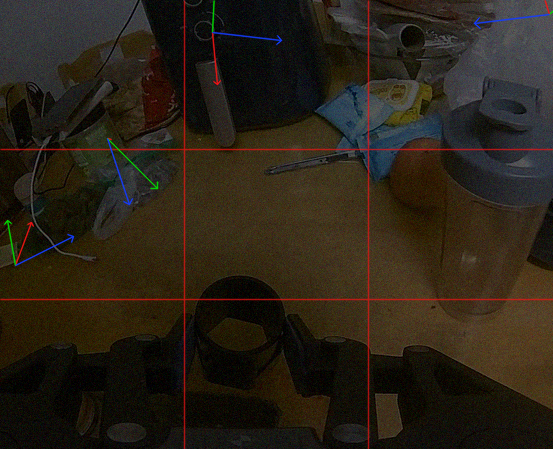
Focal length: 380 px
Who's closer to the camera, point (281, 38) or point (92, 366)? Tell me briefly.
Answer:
It's point (92, 366).
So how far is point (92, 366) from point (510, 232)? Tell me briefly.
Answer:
It comes to 9.8 inches.
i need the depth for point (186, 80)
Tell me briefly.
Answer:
Depth: 22.4 inches.
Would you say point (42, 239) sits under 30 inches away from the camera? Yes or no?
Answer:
yes
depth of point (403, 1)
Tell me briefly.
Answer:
16.4 inches.
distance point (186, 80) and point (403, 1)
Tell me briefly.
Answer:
Around 13.8 inches, point to point.
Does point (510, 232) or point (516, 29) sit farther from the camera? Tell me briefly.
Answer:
point (516, 29)
